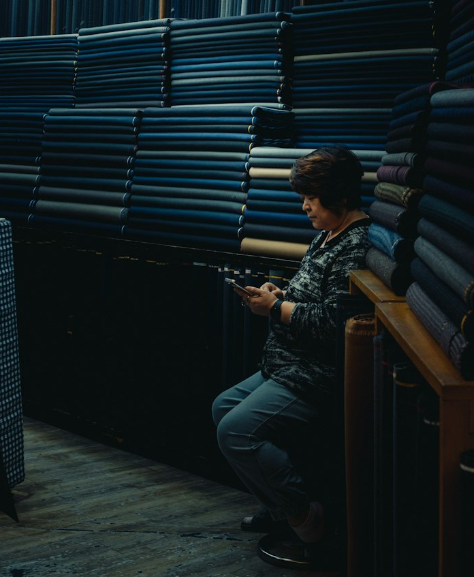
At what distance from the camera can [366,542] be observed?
2.53 m

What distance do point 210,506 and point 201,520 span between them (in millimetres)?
160

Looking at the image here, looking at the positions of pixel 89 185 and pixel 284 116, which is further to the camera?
pixel 89 185

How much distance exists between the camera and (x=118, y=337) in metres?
4.39

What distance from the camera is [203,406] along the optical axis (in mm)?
4030

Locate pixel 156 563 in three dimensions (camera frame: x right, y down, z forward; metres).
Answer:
(-0.26, 0.90, 3.14)

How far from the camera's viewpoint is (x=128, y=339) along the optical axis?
434cm

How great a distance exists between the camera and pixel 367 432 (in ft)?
8.08

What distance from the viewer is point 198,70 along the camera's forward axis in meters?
4.07

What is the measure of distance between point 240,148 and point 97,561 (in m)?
1.69

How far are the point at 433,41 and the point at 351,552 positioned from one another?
5.86 ft

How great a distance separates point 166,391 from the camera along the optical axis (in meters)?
4.18

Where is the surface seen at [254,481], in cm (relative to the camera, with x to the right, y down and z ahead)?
(6, 63, 313)

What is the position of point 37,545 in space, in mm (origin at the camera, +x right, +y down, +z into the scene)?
(-682, 881, 3283)

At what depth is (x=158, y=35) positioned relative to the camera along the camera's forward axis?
4178 millimetres

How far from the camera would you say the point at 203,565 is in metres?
3.12

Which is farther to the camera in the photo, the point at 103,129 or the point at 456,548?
the point at 103,129

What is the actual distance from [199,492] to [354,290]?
141 centimetres

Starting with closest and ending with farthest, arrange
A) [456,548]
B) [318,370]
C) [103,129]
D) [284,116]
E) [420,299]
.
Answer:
[456,548]
[420,299]
[318,370]
[284,116]
[103,129]

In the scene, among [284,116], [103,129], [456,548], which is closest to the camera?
[456,548]

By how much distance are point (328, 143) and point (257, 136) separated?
314mm

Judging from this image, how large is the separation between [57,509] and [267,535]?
87 centimetres
